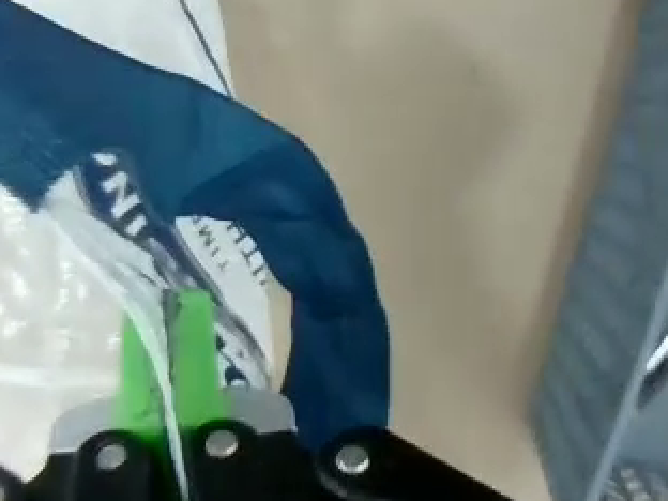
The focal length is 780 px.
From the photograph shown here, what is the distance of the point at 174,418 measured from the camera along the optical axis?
0.366 feet

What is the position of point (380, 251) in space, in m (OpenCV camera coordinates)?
(0.018, 0.000, 0.303)

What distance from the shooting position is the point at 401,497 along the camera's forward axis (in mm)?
96

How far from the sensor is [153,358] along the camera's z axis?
12.1 cm

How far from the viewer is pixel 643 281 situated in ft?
0.751

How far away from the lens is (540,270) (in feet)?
1.018

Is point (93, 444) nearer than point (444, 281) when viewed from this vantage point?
Yes

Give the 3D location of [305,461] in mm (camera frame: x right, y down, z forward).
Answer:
(-4, 29, 105)

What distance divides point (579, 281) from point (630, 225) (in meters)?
0.048

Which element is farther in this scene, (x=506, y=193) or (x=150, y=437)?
(x=506, y=193)

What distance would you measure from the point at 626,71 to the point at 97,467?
26.4 cm

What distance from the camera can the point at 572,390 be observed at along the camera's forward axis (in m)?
0.275

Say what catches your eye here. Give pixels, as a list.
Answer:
- navy handle [262,170]

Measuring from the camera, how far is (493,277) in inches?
12.20

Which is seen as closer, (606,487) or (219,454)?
(219,454)

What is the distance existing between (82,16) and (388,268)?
0.150 metres

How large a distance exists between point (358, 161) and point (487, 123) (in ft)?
0.172

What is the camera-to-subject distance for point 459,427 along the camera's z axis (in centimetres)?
32.4
